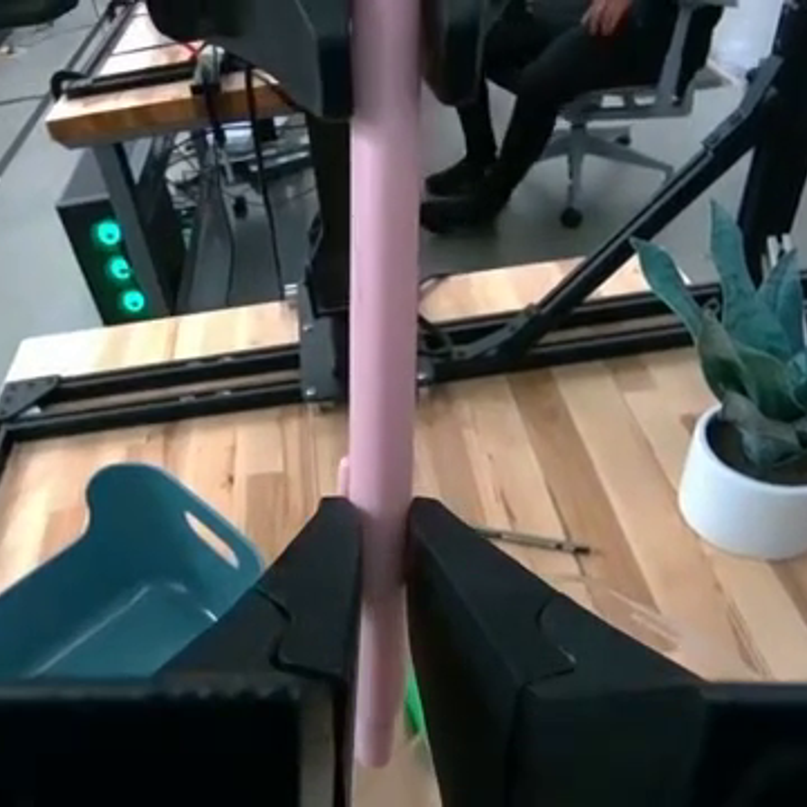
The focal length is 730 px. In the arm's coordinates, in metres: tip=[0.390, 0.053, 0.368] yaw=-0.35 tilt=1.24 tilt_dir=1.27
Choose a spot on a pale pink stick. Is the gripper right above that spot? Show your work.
Pale pink stick: pixel (379, 301)
Spot straight below the gripper: (395, 536)
Error right in the image ≈ 0.002 m
Error up in the image ≈ 0.008 m
Image right, in the arm's axes = (cos(yaw), sin(yaw)) = (cos(-0.35), sin(-0.35)) = (0.939, -0.343)
Image up, in the arm's axes = (-sin(yaw), cos(yaw)) = (0.343, 0.939)
Move = error right × image right + error up × image up = 0.002 × (0.939, -0.343) + 0.008 × (0.343, 0.939) = (0.005, 0.007) m
New position = tip + move = (0.390, 0.053) + (0.005, 0.007) = (0.395, 0.060) m
Length of the move = √(0.005² + 0.007²) = 0.009 m
Lined up (within 0.02 m)? 0.009 < 0.02, so yes
